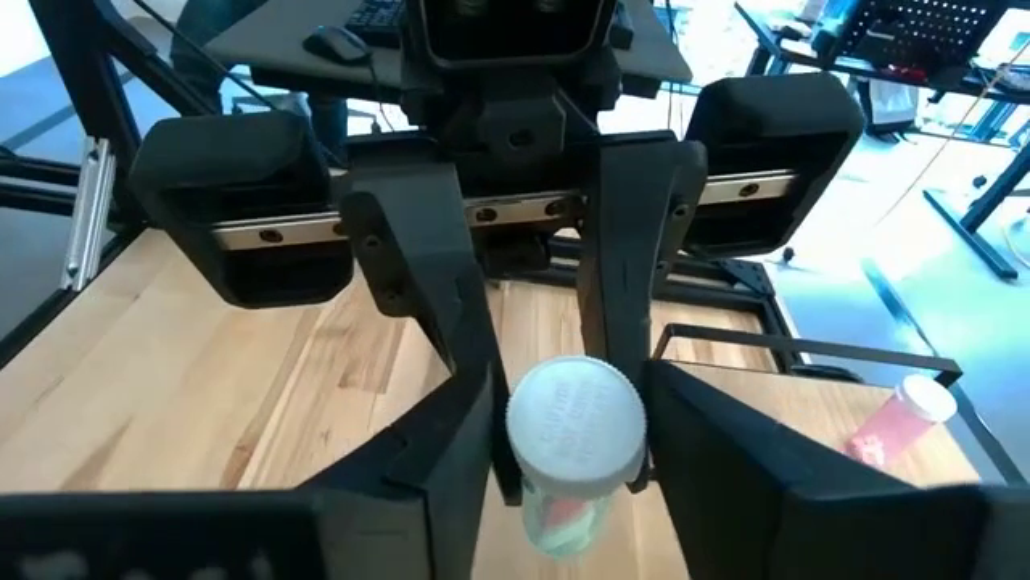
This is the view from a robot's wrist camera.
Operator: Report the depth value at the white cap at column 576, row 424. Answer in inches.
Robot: about 3.7 in
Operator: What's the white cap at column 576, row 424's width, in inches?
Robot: about 1.0 in
